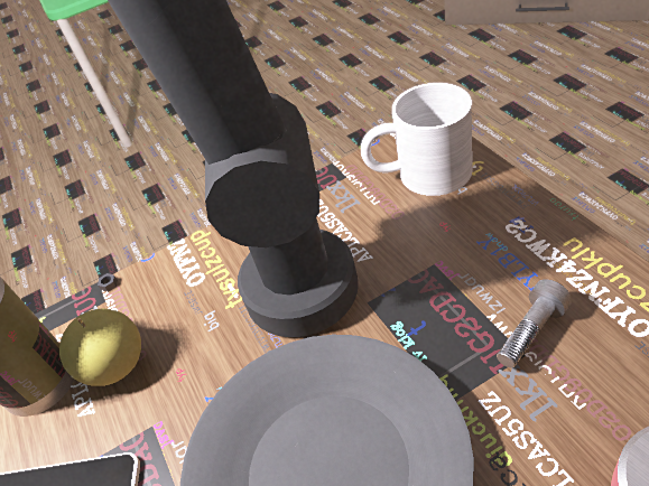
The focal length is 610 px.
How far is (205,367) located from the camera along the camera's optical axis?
524 millimetres

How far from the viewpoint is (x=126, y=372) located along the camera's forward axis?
513 mm

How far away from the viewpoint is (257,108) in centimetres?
39.6

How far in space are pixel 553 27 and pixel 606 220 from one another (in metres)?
0.874

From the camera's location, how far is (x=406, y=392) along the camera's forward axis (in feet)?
1.500

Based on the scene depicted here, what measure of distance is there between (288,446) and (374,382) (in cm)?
8.1

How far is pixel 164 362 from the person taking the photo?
536 mm

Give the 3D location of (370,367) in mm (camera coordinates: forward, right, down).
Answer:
(476, 36, 98)

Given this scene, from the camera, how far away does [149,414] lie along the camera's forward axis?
502 millimetres

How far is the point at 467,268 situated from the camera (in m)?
0.544

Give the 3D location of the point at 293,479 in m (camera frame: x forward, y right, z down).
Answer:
(0.437, -0.023, 0.171)

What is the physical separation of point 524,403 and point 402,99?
312mm

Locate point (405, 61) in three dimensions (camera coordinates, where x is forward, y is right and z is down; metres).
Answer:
(1.988, 0.264, -0.594)

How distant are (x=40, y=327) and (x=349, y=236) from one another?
28.7 centimetres

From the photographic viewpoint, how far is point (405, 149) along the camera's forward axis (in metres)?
0.591

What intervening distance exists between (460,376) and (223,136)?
10.07 inches

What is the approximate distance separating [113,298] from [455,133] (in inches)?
14.45

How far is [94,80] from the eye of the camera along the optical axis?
1775 mm
